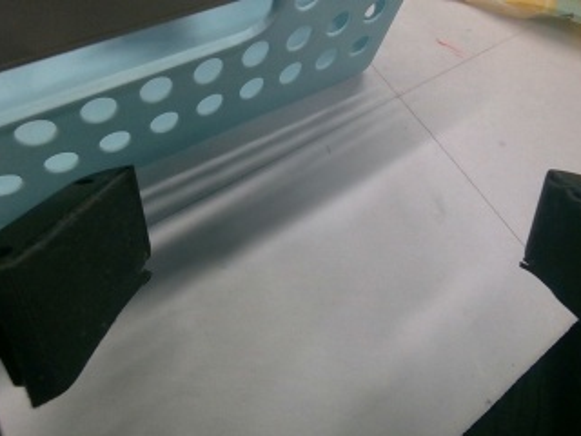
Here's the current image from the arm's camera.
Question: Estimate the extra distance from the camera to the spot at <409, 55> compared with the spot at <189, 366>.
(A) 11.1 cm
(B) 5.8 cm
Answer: (B)

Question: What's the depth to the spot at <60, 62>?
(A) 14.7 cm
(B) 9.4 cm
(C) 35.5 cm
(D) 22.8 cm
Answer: (A)

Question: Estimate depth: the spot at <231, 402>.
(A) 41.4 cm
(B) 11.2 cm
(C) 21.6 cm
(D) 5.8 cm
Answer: (B)

